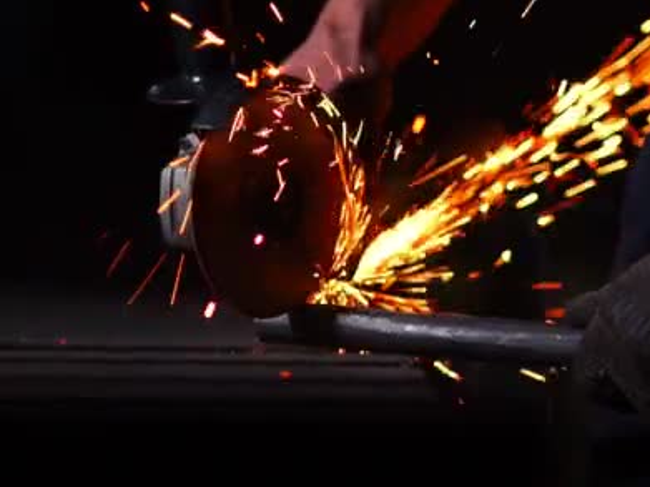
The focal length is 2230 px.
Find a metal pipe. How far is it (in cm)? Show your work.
Position in the image: (423, 334)
Edge pixels: (256, 324), (579, 341)
Size in the image = sqrt((579 - 256)**2 + (341 - 324)**2) = 323 px
Physical size ~ 18.3 cm
Distance = focal length * physical size / size in the image = 2230 * 18.3 / 323 = 126.3 cm
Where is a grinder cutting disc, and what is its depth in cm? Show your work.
Position in the image: (266, 203)
Edge pixels: (253, 316), (280, 82)
Size in the image = sqrt((280 - 253)**2 + (316 - 82)**2) = 236 px
Physical size ~ 14.4 cm
Distance = focal length * physical size / size in the image = 2230 * 14.4 / 236 = 136.1 cm
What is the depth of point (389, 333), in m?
1.280
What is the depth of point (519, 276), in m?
1.950
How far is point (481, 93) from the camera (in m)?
1.983
